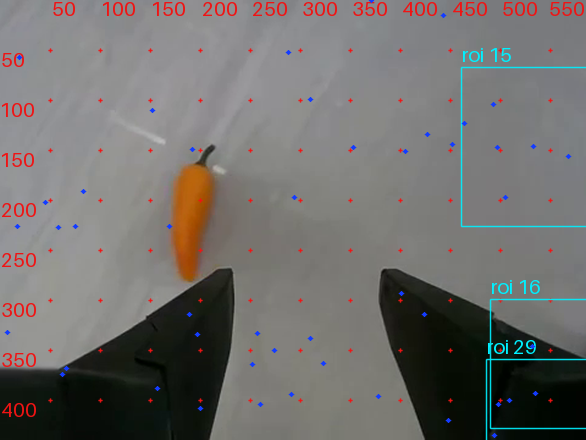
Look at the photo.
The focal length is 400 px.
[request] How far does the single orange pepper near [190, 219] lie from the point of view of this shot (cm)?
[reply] 18.0 centimetres
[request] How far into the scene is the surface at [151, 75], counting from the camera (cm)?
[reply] 18.4 centimetres
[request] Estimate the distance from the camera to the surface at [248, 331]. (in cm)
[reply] 19.5 centimetres
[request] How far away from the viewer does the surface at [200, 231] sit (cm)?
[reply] 18.6 centimetres
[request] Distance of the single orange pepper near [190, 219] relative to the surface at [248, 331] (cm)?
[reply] 6.3 centimetres
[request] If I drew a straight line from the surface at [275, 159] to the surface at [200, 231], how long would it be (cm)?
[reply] 5.0 centimetres
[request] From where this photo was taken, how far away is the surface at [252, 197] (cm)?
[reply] 19.3 centimetres
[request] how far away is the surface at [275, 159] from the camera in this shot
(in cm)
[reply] 19.4 centimetres
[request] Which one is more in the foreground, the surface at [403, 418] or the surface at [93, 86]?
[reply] the surface at [93, 86]
